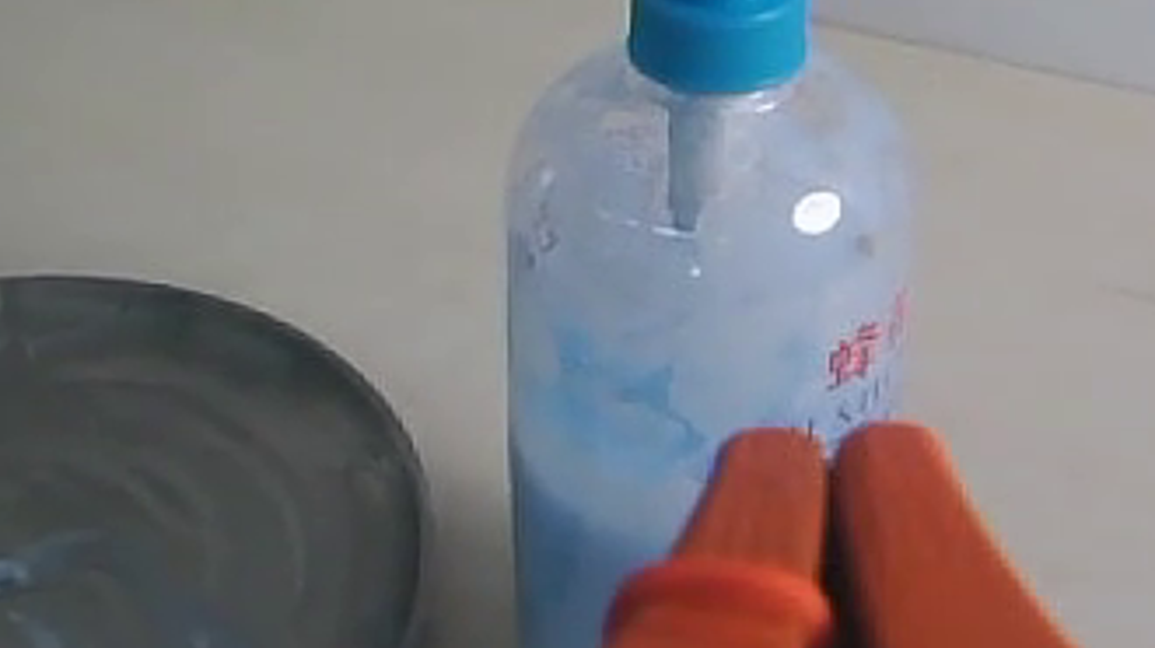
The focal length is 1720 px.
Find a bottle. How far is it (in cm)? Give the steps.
Position in the image: (708, 180)
Edge pixels: (509, 206), (908, 206)
Span in pixels = 908 − 509 = 399 px
Physical span ≈ 8.2 cm
Depth = focal length × physical span ÷ span in pixels = 1720 × 8.2 ÷ 399 = 35.3 cm
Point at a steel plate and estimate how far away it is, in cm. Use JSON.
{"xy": [61, 551], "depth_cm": 47.8}
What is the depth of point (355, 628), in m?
0.456
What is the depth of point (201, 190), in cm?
62.9
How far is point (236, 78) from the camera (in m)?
0.693
